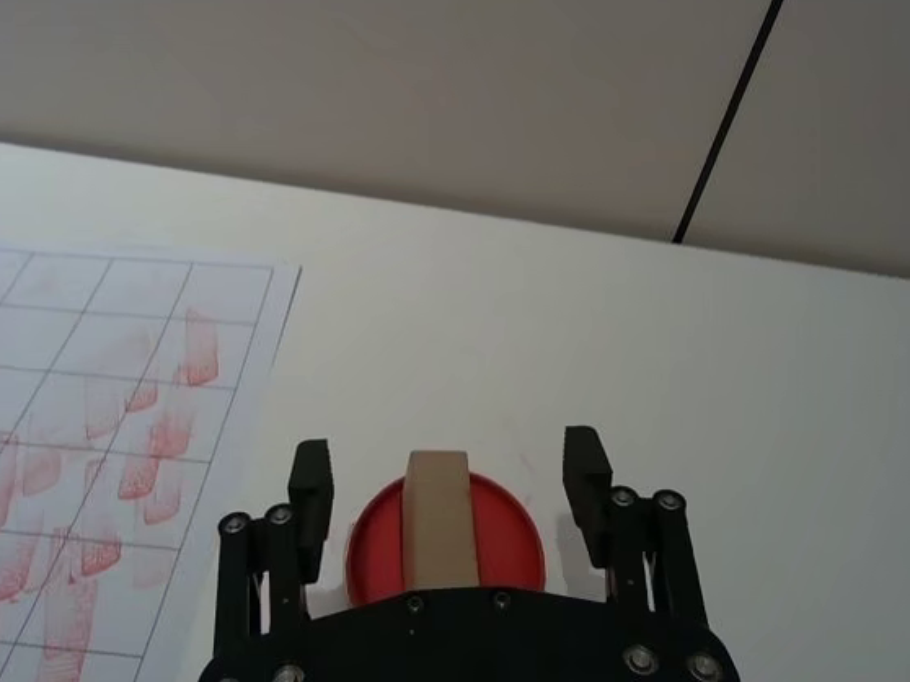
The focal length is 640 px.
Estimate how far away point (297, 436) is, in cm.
25.0
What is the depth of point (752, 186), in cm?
29.5
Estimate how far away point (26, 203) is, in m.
0.323
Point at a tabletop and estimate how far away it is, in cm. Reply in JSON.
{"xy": [693, 358], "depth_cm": 27.6}
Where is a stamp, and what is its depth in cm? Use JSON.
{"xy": [436, 516], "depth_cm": 18.5}
